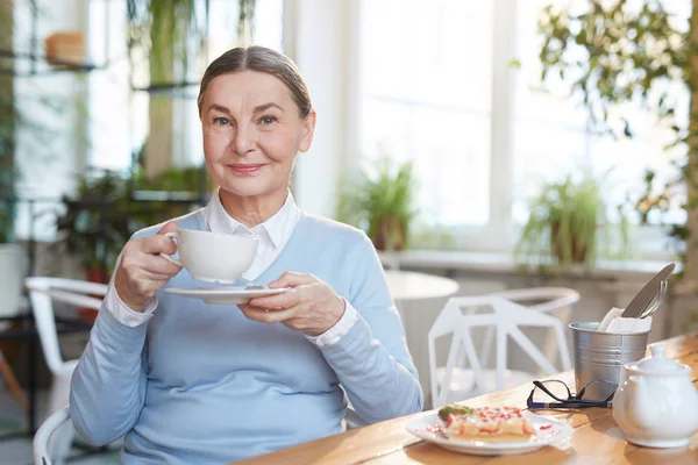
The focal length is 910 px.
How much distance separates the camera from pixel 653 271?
11.1 feet

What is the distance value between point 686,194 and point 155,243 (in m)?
2.54

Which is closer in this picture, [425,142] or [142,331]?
[142,331]

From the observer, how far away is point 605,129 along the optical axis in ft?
11.1

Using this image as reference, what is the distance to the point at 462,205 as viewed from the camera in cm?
425

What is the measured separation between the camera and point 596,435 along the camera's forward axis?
1.26 meters

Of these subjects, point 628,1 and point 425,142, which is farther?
point 425,142

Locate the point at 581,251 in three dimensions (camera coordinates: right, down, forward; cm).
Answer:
(91, 7, 357)

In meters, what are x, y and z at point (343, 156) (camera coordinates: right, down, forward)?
(-0.03, -0.37, 4.43)

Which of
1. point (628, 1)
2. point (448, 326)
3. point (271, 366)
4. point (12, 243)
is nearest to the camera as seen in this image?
point (271, 366)

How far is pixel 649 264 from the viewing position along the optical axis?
356 centimetres

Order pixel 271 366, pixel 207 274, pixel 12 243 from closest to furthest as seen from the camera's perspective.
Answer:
pixel 207 274, pixel 271 366, pixel 12 243

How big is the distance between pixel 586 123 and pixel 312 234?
2255mm

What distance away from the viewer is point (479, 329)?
363 cm

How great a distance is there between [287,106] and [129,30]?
281 cm

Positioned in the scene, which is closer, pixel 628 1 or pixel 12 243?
pixel 628 1

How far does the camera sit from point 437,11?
170 inches

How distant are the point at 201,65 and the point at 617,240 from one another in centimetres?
198

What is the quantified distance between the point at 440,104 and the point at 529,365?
4.31 ft

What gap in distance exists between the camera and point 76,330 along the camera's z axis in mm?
3984

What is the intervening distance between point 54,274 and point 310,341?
399cm

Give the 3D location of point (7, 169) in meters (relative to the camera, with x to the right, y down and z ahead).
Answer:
(-1.96, -0.36, 5.24)

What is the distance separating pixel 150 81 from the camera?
13.9ft
